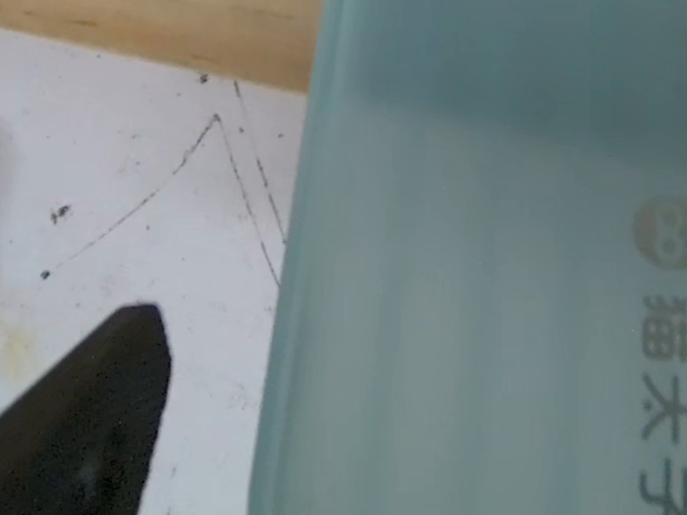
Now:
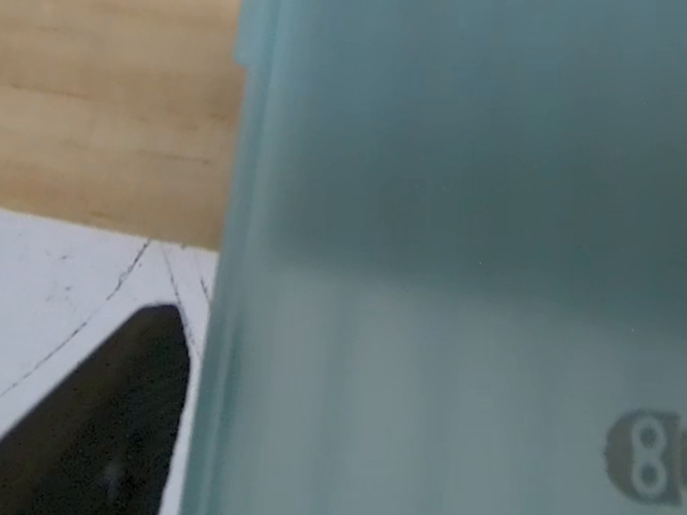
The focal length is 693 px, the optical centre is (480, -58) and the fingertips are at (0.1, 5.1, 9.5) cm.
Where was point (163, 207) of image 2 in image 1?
[253, 53]
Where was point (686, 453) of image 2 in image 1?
out of view
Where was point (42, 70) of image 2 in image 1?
out of view
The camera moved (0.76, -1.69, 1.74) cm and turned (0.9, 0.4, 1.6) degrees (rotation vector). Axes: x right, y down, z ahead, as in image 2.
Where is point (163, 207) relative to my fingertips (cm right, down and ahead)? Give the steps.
In image 1: (253, 53)
Lens distortion: small
With the camera's turn undone = (253, 53) rotated by (-0.9, -0.4, -1.6) degrees = (250, 71)
Parallax in y = 71 - 207 = -136 px
Pixels from centre = 71 - (-58) = 129 px
Depth = (focal length * move down - pixels from centre * move ahead) / parallax = (693 * (-1.69) - 129 * 1.74) / (-136) = (-1171.17 - 224.46) / (-136) = -1395.63 / (-136) = 10.3 cm
Right of the camera ~ -4.7 cm
Down from the camera ~ 3.6 cm
From the fingertips = (right, down, depth) - fingertips = (-4.7, 3.6, 10.3) - (0.1, 5.1, 9.5) = (-4.8, -1.5, 0.8) cm
Between the fingers? maybe
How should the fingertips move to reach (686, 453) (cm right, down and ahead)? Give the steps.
In image 1: out of view, so can't triangulate
Depth ~ 8.3 cm
Right of the camera ~ 2.5 cm
Down from the camera ~ 5.7 cm
From the fingertips = (right, down, depth) - fingertips = (2.5, 5.7, 8.3) - (0.1, 5.1, 9.5) = (2.4, 0.6, -1.2) cm
Between the fingers? maybe
